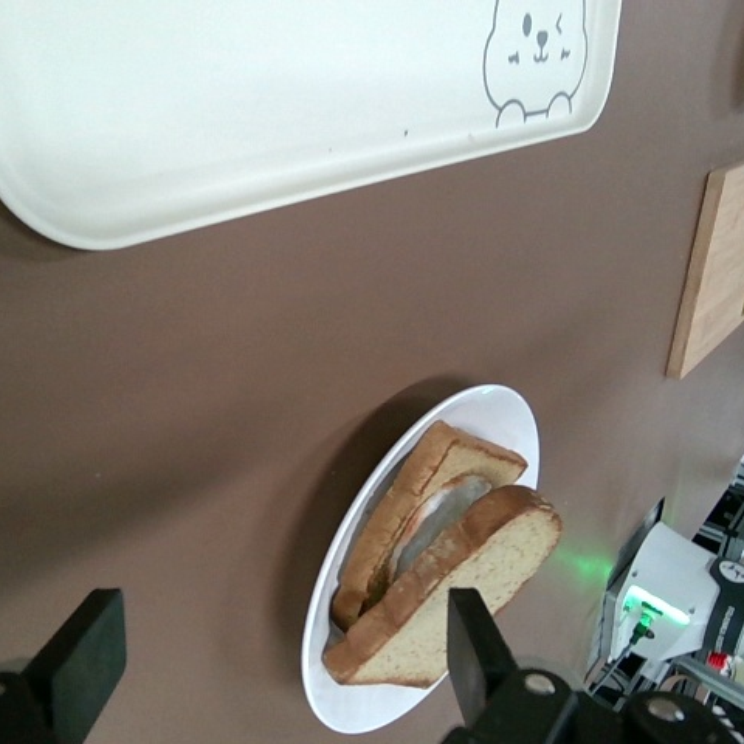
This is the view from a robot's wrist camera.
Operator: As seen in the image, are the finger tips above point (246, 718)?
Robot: yes
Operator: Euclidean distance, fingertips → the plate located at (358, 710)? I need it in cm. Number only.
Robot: 23
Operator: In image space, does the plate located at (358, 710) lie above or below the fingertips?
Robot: below
